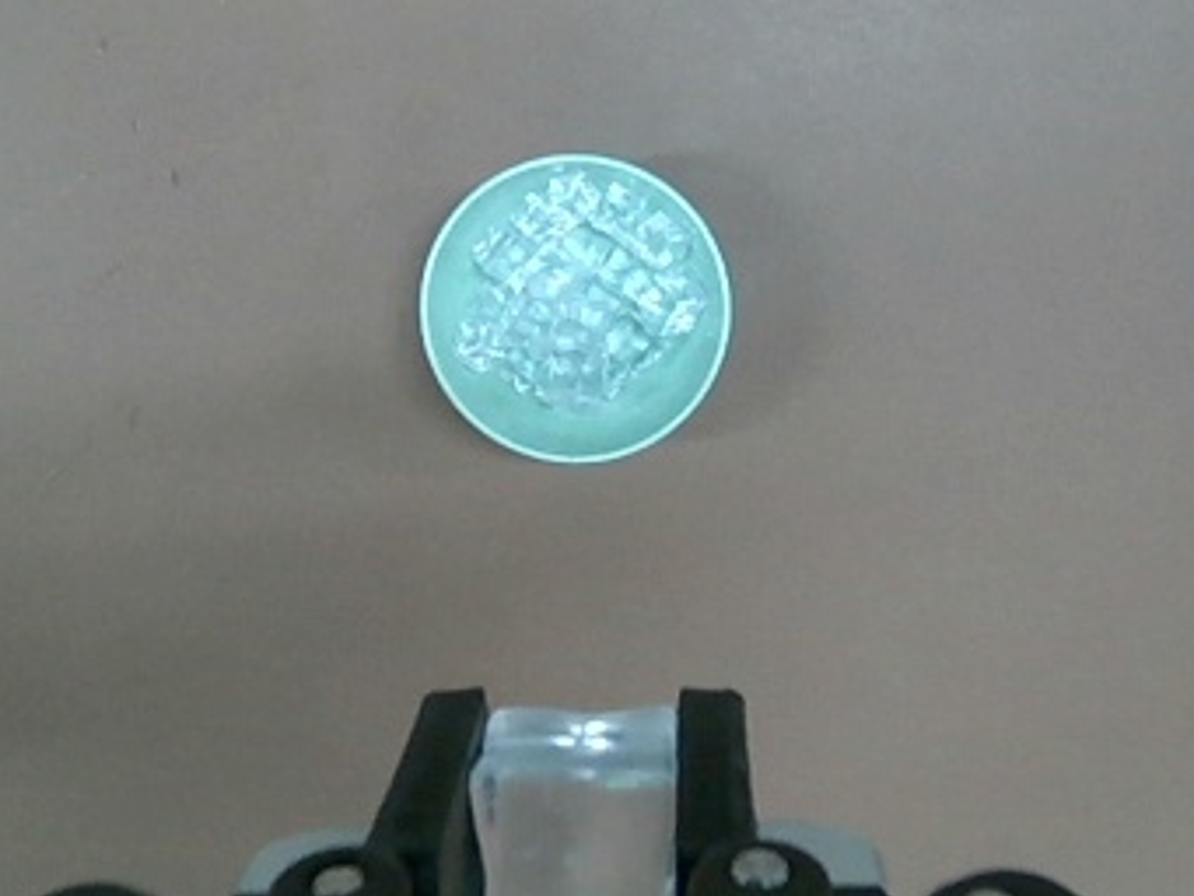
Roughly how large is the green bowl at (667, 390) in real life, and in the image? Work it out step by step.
True size ≈ 13.5 cm
Edge pixels: (421, 308), (730, 308)
Size in the image = 730 - 421 = 309 px
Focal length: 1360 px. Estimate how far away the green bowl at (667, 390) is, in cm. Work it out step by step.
Distance = focal length · true size / size in the image = 1360 · 13.5 / 309 = 59.4 cm
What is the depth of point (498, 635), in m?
0.65
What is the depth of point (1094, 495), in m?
0.64
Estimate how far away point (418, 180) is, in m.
0.63
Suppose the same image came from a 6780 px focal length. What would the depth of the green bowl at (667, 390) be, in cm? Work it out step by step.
Distance = focal length · true size / size in the image = 6780 · 13.5 / 309 = 296.2 cm
